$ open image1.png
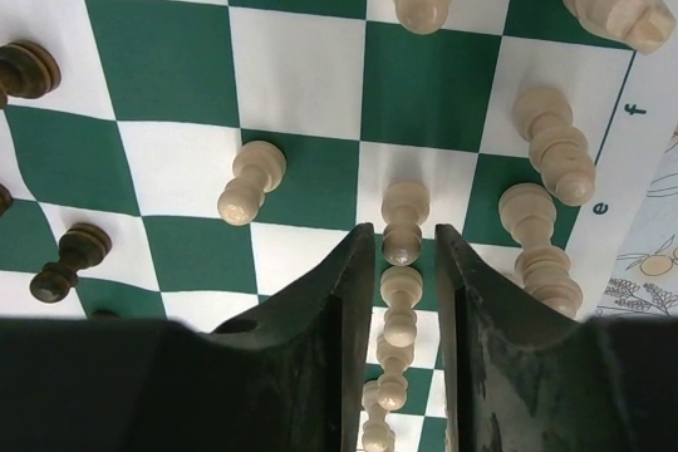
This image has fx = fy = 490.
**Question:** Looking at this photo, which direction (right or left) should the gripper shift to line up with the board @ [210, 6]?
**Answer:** Left.

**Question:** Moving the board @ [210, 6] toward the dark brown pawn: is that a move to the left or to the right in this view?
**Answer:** Left.

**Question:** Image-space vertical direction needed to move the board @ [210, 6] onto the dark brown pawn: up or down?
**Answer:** Down.

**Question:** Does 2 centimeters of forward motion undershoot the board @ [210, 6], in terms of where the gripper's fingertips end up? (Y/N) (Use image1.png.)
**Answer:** Y.

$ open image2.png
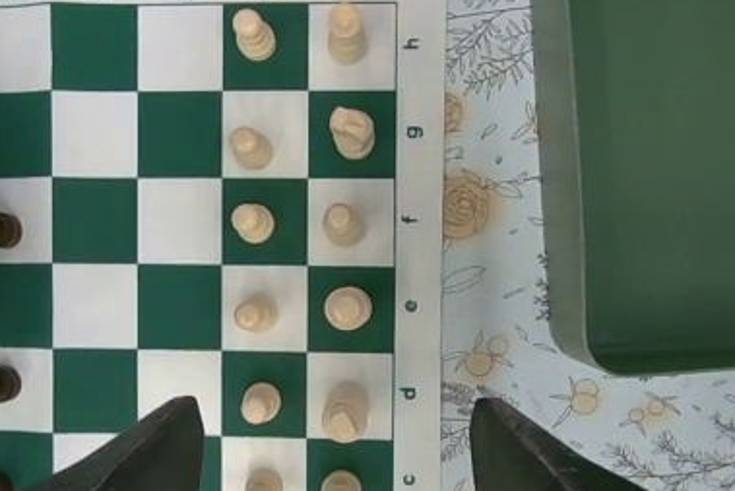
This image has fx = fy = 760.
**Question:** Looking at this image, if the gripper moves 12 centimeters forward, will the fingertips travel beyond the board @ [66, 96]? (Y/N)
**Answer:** N.

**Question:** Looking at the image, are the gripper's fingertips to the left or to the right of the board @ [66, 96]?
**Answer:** Right.

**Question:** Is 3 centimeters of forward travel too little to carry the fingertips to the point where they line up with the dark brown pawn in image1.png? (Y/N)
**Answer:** N.

